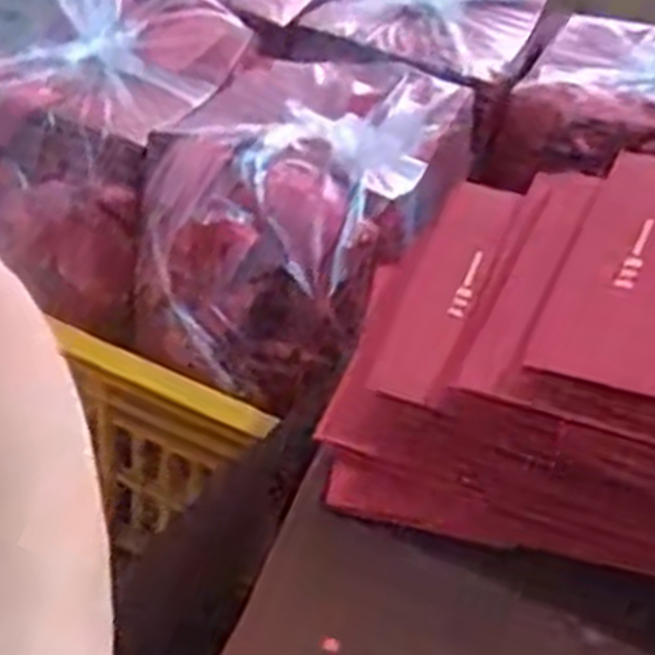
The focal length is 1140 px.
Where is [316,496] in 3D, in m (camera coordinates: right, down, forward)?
(-0.004, 0.063, 0.428)

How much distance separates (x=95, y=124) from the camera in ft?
2.07

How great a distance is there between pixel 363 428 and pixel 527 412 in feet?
0.23

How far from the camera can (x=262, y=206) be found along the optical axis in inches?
22.40

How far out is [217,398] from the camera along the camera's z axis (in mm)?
608

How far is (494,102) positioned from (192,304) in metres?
0.23

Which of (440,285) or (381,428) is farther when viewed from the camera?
(440,285)

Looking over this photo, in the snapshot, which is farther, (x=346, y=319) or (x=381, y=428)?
(x=346, y=319)

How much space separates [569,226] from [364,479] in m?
0.13

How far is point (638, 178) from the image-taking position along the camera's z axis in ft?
1.51

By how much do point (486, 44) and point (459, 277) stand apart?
34.6 cm

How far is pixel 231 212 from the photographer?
1.894 feet

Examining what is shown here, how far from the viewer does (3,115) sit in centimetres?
65.4

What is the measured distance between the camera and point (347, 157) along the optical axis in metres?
0.58

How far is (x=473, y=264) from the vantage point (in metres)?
0.48

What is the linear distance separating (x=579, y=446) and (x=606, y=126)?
379 millimetres

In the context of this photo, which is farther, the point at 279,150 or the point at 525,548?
the point at 279,150

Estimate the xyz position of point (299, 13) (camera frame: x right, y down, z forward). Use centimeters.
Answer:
(-2.0, -22.4, 80.6)

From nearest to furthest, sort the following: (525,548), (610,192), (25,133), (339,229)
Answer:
(525,548) → (610,192) → (339,229) → (25,133)

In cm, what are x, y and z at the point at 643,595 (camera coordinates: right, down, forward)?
(10.8, 9.2, 41.0)

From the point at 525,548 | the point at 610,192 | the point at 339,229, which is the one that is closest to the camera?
the point at 525,548

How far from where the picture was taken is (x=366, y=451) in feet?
1.39

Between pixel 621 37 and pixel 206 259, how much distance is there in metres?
0.37
